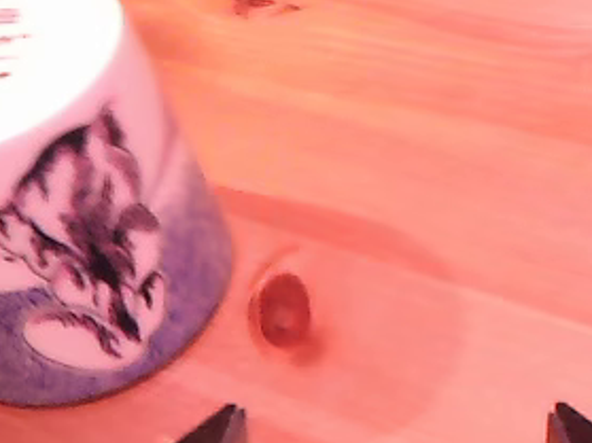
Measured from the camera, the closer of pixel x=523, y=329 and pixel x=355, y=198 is pixel x=523, y=329.
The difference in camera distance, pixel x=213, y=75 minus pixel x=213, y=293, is 7 centimeters.
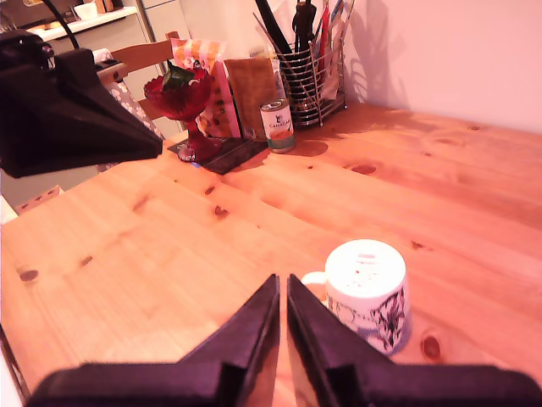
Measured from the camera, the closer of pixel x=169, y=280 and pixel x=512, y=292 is pixel x=512, y=292.
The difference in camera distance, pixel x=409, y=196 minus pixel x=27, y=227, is -12 centimeters.
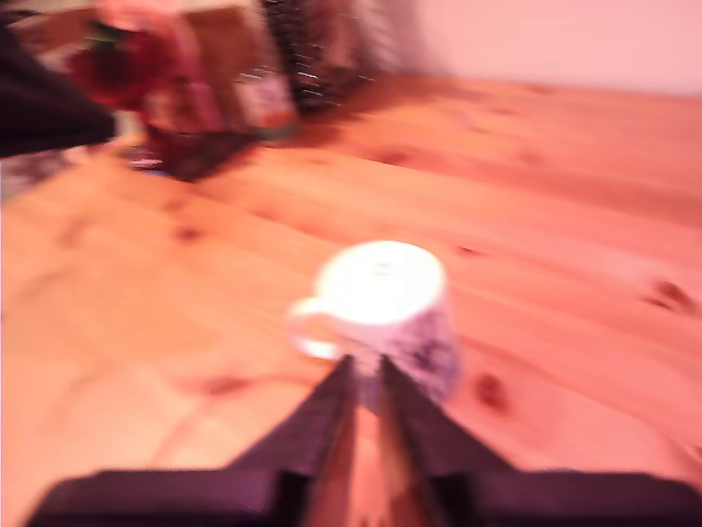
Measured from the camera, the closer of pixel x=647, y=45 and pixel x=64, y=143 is pixel x=64, y=143.
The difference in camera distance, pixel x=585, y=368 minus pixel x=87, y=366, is -9 centimeters.
